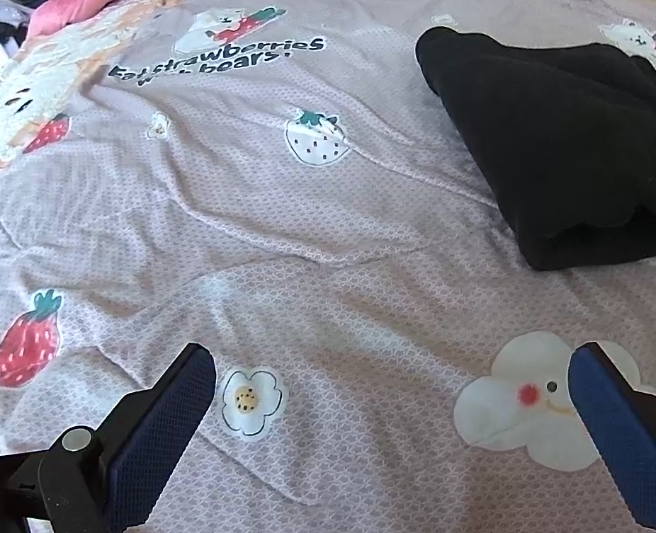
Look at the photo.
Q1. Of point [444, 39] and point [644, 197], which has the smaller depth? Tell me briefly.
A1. Should be point [644, 197].

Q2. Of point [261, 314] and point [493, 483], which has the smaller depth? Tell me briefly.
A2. Should be point [493, 483].

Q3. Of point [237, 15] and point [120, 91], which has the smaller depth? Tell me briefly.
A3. Should be point [120, 91].

